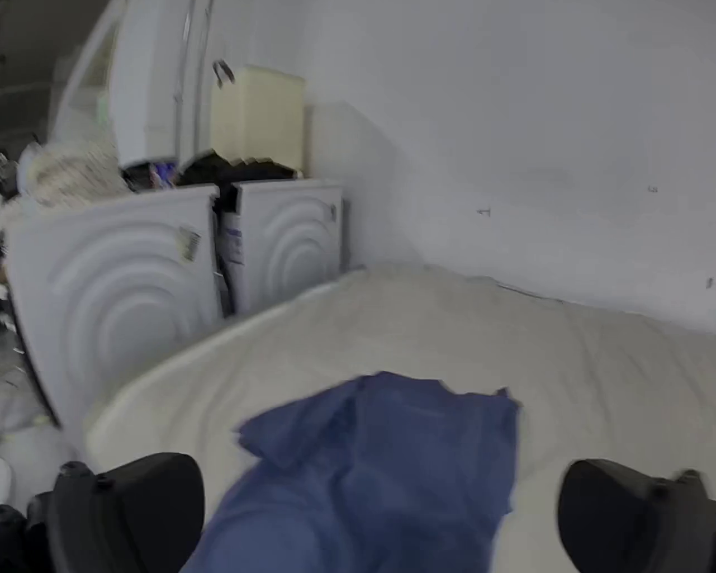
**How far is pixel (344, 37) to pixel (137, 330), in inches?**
59.1 in.

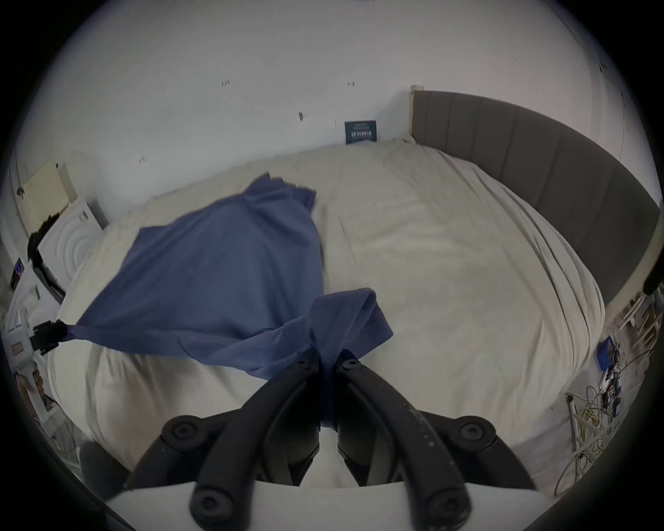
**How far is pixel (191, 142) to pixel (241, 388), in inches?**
45.3 in.

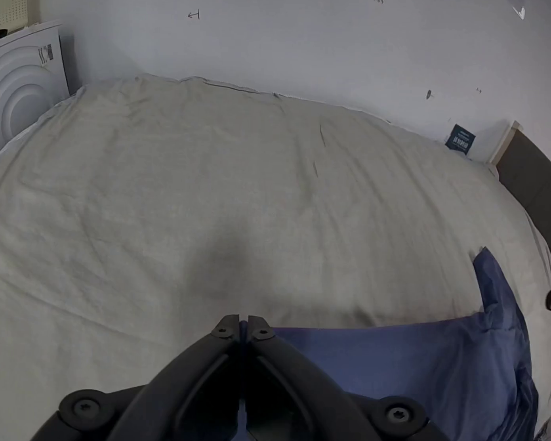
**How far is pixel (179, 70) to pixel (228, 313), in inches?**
36.0 in.

